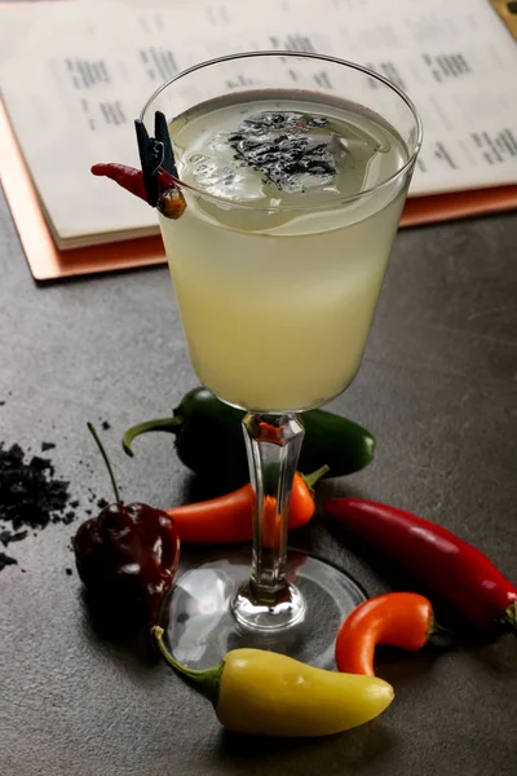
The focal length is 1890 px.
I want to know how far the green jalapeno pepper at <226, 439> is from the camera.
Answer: about 682 mm
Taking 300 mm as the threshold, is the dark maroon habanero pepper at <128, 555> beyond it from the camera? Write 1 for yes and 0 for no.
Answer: 1
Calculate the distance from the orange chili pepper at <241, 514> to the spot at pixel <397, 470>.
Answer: about 67 mm
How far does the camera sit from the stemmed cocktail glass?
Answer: about 564 mm
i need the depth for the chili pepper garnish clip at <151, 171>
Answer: about 549 mm
